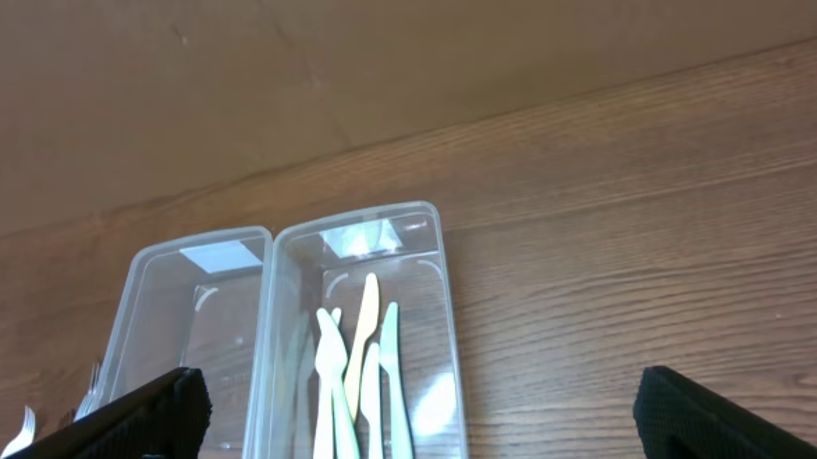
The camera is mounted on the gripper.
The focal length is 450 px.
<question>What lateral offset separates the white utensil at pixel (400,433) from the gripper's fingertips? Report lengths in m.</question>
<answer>It comes to 0.018 metres to the left.</answer>
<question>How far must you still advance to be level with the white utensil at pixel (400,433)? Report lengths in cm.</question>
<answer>Roughly 25.0 centimetres ahead of the tips.</answer>
